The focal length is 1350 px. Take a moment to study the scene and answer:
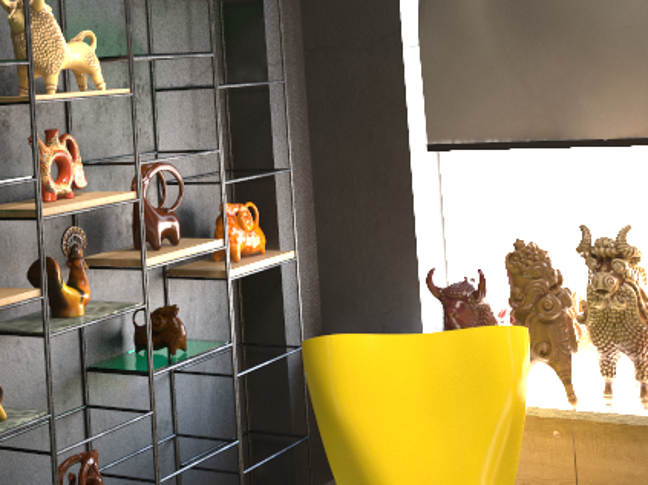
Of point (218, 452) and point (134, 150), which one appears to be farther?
point (218, 452)

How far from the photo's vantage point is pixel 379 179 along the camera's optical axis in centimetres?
537

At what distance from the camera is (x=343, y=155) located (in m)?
5.43

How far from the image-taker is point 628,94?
4.86m

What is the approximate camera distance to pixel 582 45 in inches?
192

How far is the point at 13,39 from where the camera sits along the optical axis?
3.96 m

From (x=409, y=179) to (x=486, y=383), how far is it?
1.51 m

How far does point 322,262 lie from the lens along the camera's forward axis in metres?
5.55

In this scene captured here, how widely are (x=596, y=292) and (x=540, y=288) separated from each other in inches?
7.1

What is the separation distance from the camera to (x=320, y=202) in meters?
5.51

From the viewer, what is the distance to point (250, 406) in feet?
17.9

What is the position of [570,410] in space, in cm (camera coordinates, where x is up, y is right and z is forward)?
(-51, 76, 447)

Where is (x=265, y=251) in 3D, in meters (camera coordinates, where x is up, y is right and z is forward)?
(-0.03, -0.22, 5.24)

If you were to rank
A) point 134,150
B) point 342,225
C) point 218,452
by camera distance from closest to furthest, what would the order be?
point 134,150 < point 218,452 < point 342,225

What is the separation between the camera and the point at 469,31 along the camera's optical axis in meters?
5.10

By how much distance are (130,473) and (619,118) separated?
6.90ft

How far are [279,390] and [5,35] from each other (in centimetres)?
192

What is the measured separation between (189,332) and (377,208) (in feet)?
2.98

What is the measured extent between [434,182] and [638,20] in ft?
3.61

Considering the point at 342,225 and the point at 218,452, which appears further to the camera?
the point at 342,225

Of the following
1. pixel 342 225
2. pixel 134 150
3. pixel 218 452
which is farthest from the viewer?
pixel 342 225

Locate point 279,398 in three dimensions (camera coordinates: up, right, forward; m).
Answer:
(-0.59, -0.18, 5.38)

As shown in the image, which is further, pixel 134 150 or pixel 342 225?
pixel 342 225
